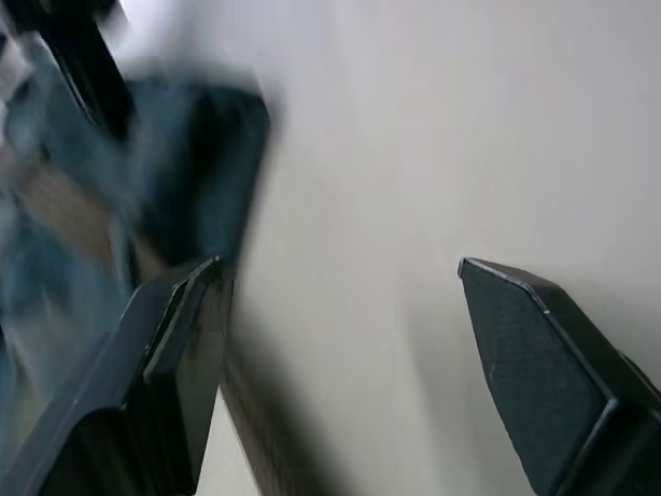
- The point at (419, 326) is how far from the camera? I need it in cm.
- 12.1 centimetres
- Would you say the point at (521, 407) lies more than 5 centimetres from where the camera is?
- yep
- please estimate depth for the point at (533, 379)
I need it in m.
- 0.070 metres
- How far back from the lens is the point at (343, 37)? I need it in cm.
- 17.5 centimetres
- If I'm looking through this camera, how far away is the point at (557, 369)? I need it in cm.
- 6.3 centimetres
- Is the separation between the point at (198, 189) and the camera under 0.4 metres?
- yep
